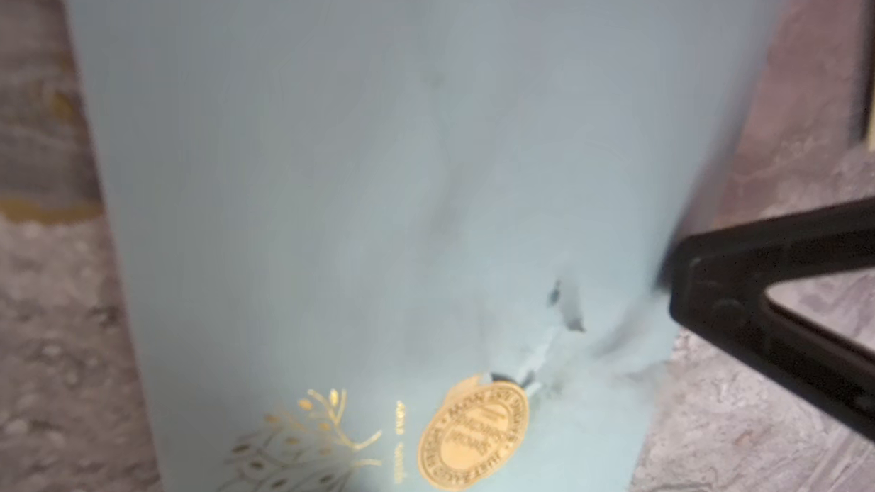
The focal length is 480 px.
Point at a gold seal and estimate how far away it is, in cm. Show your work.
Position in the image: (474, 435)
Endpoints: (439, 487), (509, 382)
Span in pixels = sqrt((509 - 439)^2 + (487 - 382)^2) = 126 px
Physical span: about 2.5 cm
Depth = focal length * physical span / span in pixels = 480 * 2.5 / 126 = 9.5 cm
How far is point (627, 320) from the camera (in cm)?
10.3
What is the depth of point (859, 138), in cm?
11.2
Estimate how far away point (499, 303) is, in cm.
8.5
